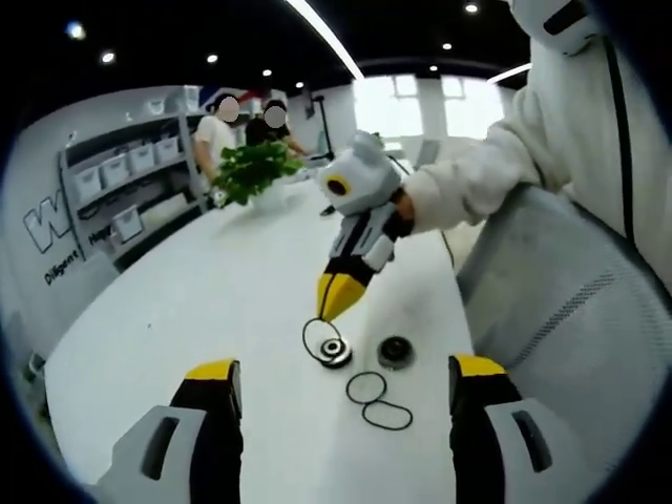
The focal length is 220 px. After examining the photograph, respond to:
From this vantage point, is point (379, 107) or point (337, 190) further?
point (379, 107)

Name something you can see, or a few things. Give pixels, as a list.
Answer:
- cream fleece jacket (567,138)
- dark cord (621,125)

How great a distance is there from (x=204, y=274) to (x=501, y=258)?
2.069 feet

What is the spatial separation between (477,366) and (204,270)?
60.7 centimetres

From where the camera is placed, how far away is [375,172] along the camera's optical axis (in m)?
0.211

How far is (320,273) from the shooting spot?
0.426 m

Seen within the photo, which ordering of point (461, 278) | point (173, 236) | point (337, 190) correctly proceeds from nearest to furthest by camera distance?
point (337, 190) → point (461, 278) → point (173, 236)

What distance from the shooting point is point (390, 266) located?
415mm

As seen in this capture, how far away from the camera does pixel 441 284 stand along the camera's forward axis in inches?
13.65

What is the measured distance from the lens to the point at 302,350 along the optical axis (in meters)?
0.275

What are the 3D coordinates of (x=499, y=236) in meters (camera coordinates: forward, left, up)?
(0.281, -0.242, 0.033)

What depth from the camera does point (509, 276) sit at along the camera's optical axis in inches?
9.68

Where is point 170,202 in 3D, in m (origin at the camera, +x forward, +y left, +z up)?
(1.917, 1.932, 0.631)

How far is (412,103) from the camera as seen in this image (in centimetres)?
380.4

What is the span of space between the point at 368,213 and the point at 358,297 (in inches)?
3.75

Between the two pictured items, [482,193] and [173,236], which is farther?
[173,236]

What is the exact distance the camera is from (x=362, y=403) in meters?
0.199

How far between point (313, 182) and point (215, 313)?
1.077 meters
